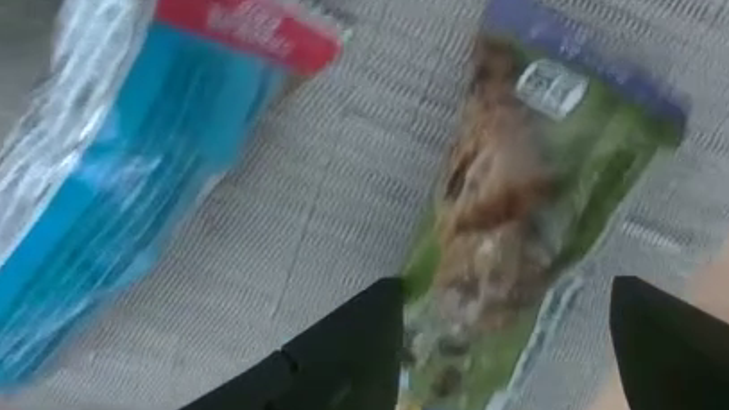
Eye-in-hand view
Does the green-and-purple bar at (525, 215) fall inside the right half of the frame?
yes

Suppose the green-and-purple bar at (525, 215) is dragged straight away from the blue-and-white bar at (147, 181). Which way does it move in the camera's view, right or left?
right

Measured horizontally, which side edge of the photo is a shorter distance from the blue-and-white bar at (147, 181): right or left?
left

